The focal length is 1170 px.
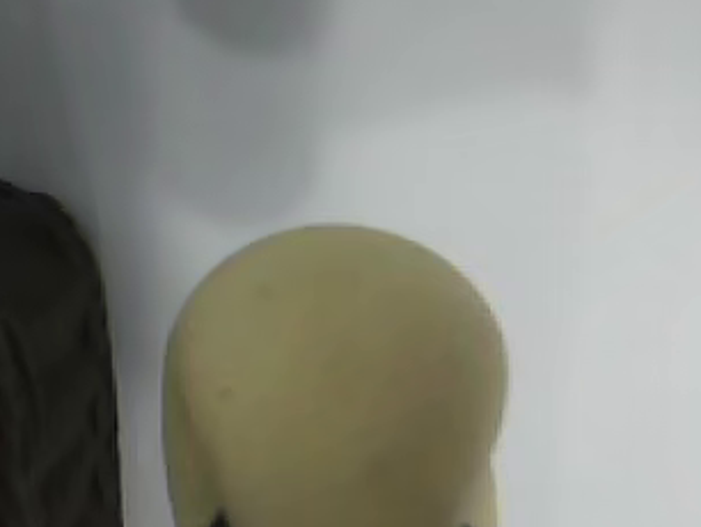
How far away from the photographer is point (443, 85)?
0.262 metres

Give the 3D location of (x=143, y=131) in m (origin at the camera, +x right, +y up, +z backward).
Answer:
(-0.049, 0.031, -0.278)

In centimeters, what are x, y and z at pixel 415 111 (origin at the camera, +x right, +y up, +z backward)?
(1.5, 3.4, -26.5)

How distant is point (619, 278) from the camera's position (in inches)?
10.39

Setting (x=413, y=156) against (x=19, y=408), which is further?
(x=413, y=156)

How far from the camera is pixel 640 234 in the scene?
0.856 feet

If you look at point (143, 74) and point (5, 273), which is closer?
point (5, 273)

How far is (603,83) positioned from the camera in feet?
0.839

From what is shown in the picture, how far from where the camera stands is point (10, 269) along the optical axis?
213 mm

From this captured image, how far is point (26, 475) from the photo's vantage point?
201 mm

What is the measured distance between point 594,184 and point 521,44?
3.5 cm

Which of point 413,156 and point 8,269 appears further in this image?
point 413,156

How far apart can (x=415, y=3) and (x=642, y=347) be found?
0.302 ft

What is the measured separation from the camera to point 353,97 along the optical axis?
0.267 metres

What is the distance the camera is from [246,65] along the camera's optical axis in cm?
27.0

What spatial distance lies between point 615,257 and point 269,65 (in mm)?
89

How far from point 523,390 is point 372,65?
0.271 feet

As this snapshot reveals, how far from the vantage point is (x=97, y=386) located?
0.269 m

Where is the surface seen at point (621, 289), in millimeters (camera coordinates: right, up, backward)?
(60, -6, -264)

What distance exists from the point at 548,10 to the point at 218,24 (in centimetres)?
7.4

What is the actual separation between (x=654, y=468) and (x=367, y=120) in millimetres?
103
